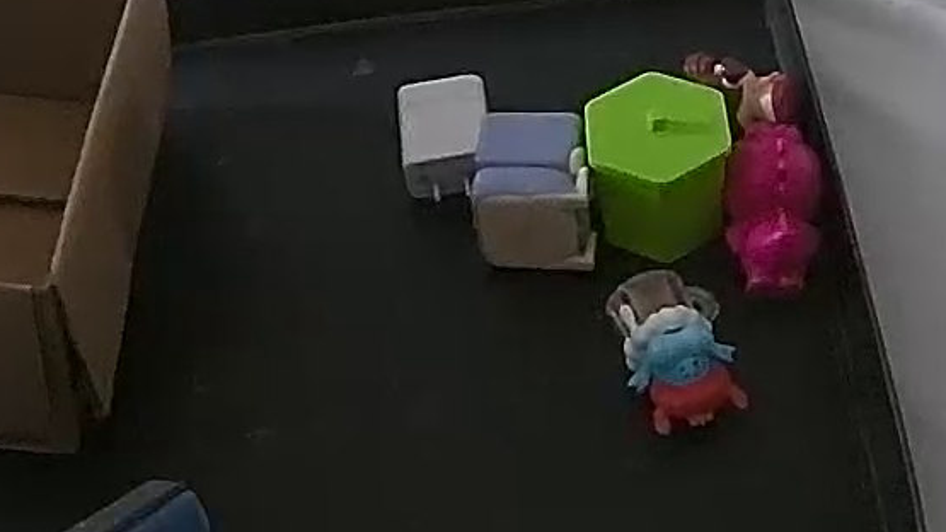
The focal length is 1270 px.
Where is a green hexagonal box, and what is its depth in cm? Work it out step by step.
Position in the image: (660, 164)
Edges: (588, 168), (726, 168)
Size in pixels = 726 - 588 = 138 px
Physical size ~ 5.0 cm
Distance from the camera = focal length * physical size / size in pixels = 1270 * 5.0 / 138 = 46.0 cm
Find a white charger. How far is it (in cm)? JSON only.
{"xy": [444, 133], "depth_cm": 51.6}
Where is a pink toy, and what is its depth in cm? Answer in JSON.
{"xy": [776, 207], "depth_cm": 46.4}
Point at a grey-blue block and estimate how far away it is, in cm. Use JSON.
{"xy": [532, 185], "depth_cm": 46.1}
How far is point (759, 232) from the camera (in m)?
0.458
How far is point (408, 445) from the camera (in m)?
0.434
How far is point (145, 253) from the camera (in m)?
0.506
